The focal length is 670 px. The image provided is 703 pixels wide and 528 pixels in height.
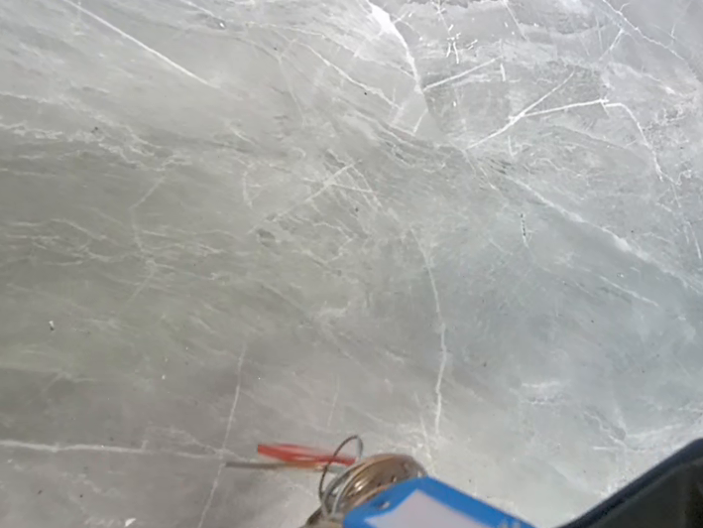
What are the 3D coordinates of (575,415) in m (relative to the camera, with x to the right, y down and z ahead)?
(0.123, 0.077, 0.352)

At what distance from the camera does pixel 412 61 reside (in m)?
0.372

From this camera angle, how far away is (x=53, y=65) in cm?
29.3

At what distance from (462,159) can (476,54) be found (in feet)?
0.235

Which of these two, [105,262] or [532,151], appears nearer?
[105,262]

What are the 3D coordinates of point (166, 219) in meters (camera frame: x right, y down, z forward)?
(-0.070, -0.018, 0.294)

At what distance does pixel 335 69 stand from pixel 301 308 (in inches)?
4.69

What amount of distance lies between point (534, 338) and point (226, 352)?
0.527 feet

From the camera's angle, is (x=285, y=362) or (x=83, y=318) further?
(x=285, y=362)

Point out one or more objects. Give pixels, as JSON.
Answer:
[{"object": "blue-tagged key", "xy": [427, 526]}]

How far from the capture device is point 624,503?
13.7 centimetres

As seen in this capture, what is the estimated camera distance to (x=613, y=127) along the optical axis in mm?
432

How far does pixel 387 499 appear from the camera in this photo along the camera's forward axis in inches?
5.22

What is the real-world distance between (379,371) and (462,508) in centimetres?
18.8

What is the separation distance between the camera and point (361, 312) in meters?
0.318

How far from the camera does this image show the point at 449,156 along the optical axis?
364 mm

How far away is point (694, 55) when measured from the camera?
505 millimetres

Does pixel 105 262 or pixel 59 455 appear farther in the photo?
pixel 105 262
